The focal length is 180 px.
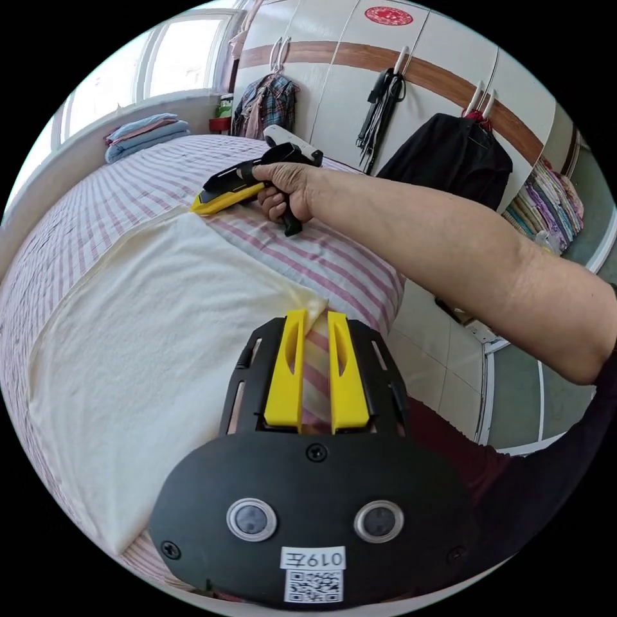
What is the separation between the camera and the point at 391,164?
4.537 feet

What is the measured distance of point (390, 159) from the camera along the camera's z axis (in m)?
1.367
